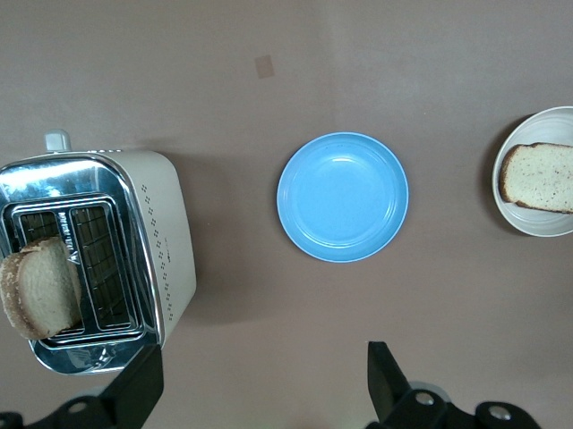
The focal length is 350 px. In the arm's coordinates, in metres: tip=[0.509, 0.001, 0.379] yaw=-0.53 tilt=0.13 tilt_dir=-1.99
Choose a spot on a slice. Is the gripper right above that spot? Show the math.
Slice: pixel (40, 290)
Going straight down, the gripper lands at: (278, 206)
Error right in the picture ≈ -0.240 m
Error up in the picture ≈ -0.047 m
Picture right, in the arm's axes = (cos(yaw), sin(yaw)) = (cos(-0.53), sin(-0.53)) = (0.863, -0.506)
Picture up, in the arm's axes = (-sin(yaw), cos(yaw)) = (0.506, 0.863)
Move = error right × picture right + error up × picture up = -0.240 × (0.863, -0.506) + (-0.047) × (0.506, 0.863) = (-0.231, 0.081) m
Target = tip + move = (0.509, 0.001) + (-0.231, 0.081) = (0.278, 0.082) m
Distance to move = √((-0.231)² + 0.081²) = 0.245 m
Lined up (within 0.02 m)? 0.245 ≥ 0.02, so no
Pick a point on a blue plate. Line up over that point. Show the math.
Blue plate: pixel (343, 187)
Going straight down, the gripper lands at: (278, 206)
Error right in the picture ≈ 0.099 m
Error up in the picture ≈ 0.025 m
Picture right, in the arm's axes = (cos(yaw), sin(yaw)) = (cos(-0.53), sin(-0.53)) = (0.863, -0.506)
Picture up, in the arm's axes = (-sin(yaw), cos(yaw)) = (0.506, 0.863)
Move = error right × picture right + error up × picture up = 0.099 × (0.863, -0.506) + 0.025 × (0.506, 0.863) = (0.098, -0.029) m
Target = tip + move = (0.509, 0.001) + (0.098, -0.029) = (0.607, -0.028) m
Distance to move = √(0.098² + (-0.029)²) = 0.102 m
Lined up to begin with (within 0.02 m)? 0.102 ≥ 0.02, so no
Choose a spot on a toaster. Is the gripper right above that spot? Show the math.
Toaster: pixel (112, 203)
Going straight down, the gripper lands at: (278, 206)
Error right in the picture ≈ -0.168 m
Error up in the picture ≈ 0.037 m
Picture right, in the arm's axes = (cos(yaw), sin(yaw)) = (cos(-0.53), sin(-0.53)) = (0.863, -0.506)
Picture up, in the arm's axes = (-sin(yaw), cos(yaw)) = (0.506, 0.863)
Move = error right × picture right + error up × picture up = -0.168 × (0.863, -0.506) + 0.037 × (0.506, 0.863) = (-0.126, 0.117) m
Target = tip + move = (0.509, 0.001) + (-0.126, 0.117) = (0.383, 0.118) m
Distance to move = √((-0.126)² + 0.117²) = 0.172 m
Lined up (within 0.02 m)? 0.172 ≥ 0.02, so no
